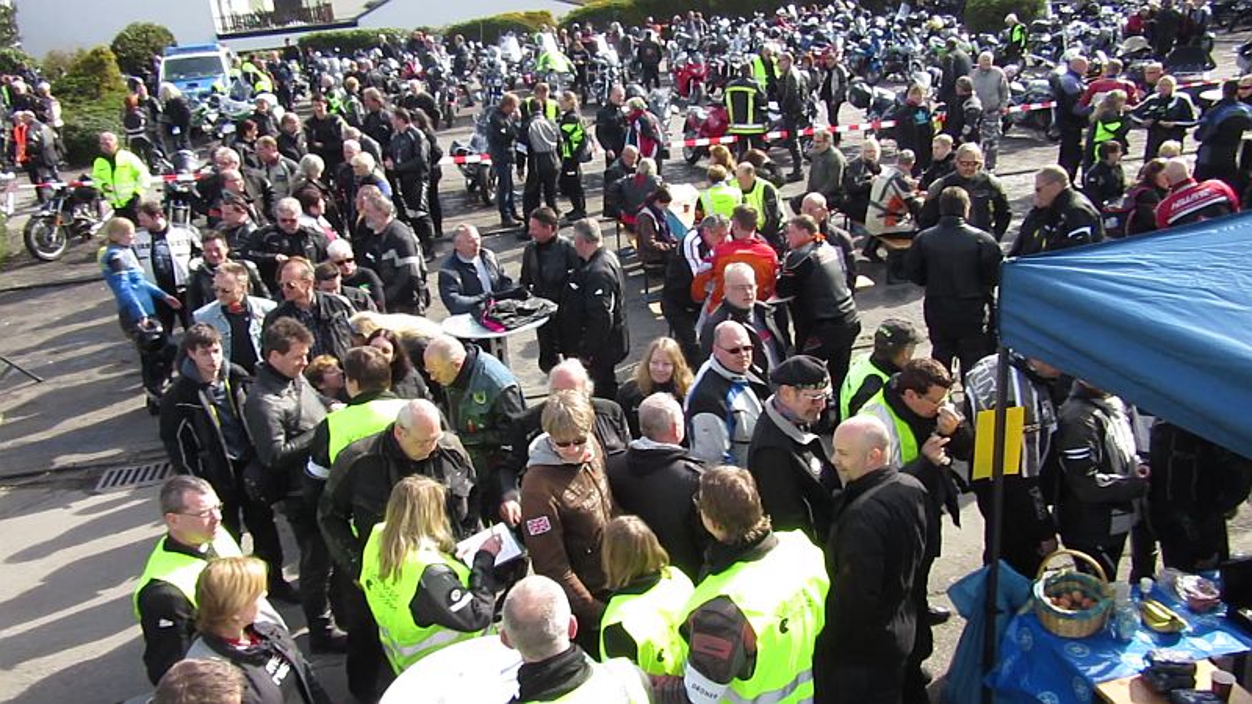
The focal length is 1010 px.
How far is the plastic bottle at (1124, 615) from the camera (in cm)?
402.5
